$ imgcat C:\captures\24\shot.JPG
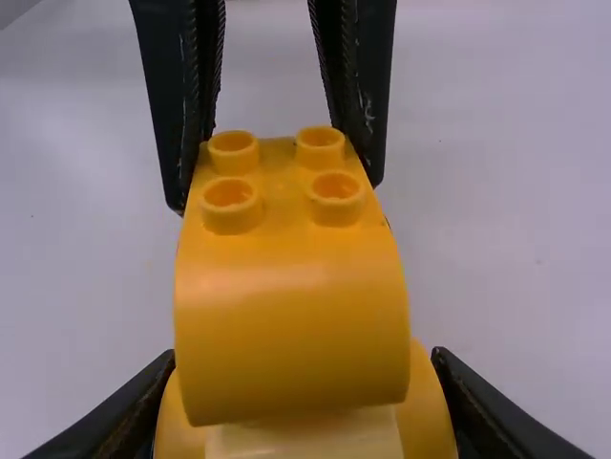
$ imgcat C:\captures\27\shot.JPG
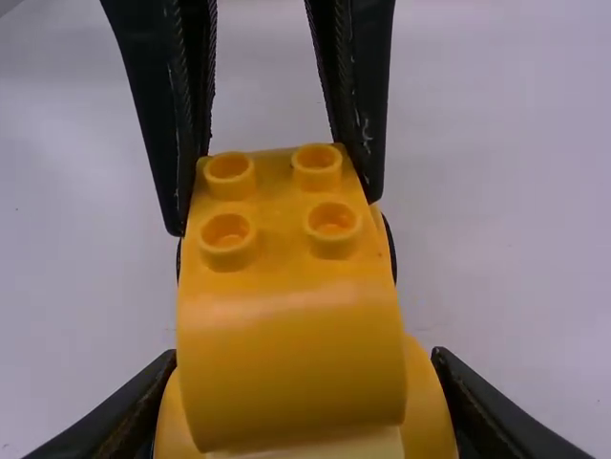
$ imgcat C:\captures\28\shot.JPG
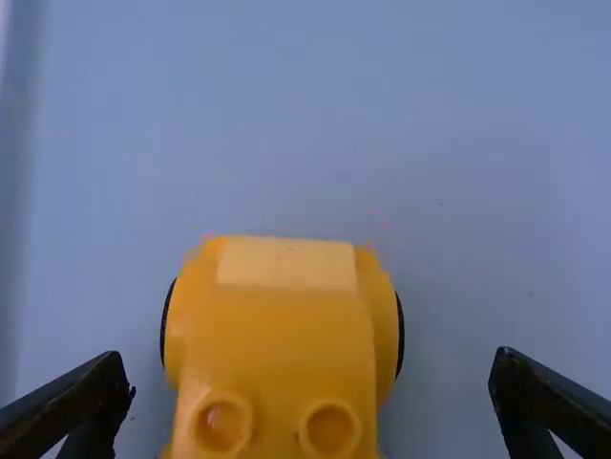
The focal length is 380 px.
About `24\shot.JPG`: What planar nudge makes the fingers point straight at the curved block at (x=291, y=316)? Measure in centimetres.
Left 0.3 cm, up 3.9 cm
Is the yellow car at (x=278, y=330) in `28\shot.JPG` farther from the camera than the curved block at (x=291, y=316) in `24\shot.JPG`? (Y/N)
Y
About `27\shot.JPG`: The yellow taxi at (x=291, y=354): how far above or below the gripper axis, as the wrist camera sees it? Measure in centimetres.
Up 3.2 cm
